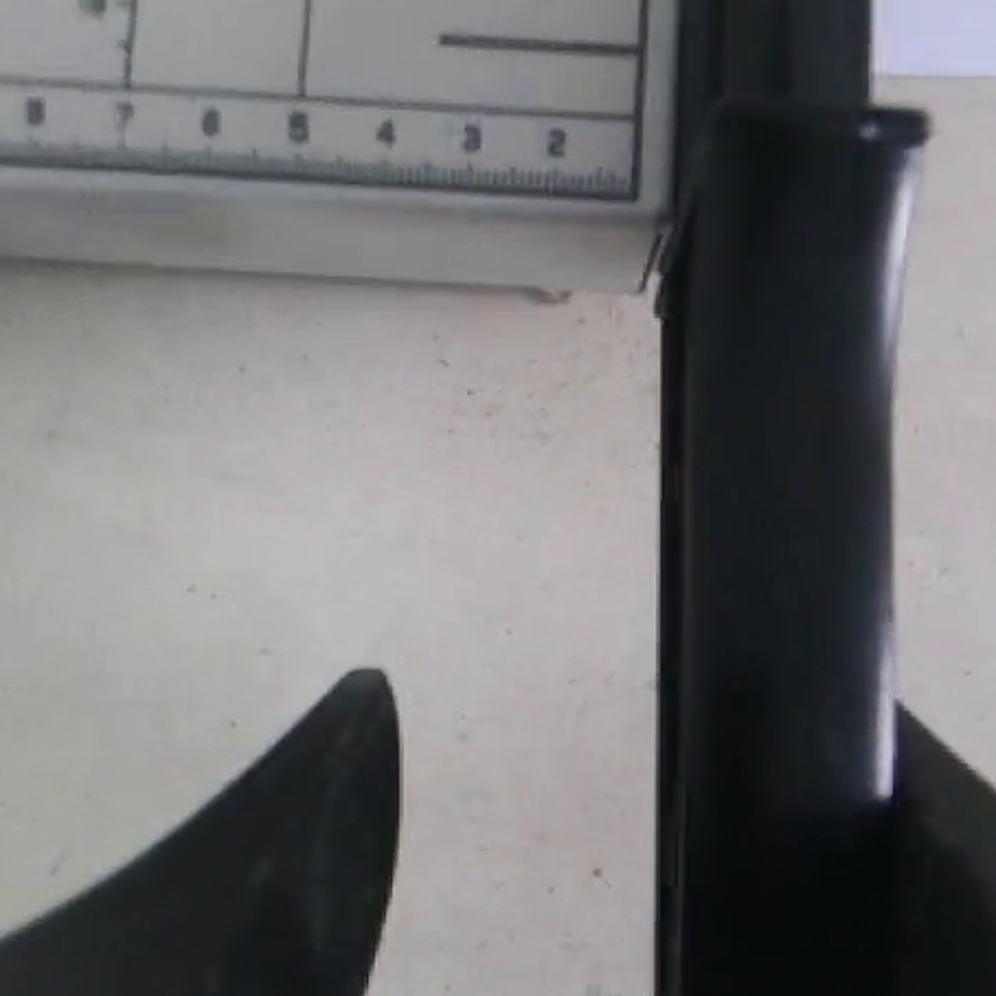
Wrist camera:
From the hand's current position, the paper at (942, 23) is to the right.
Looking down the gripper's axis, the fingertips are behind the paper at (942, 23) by 7.9 centimeters.
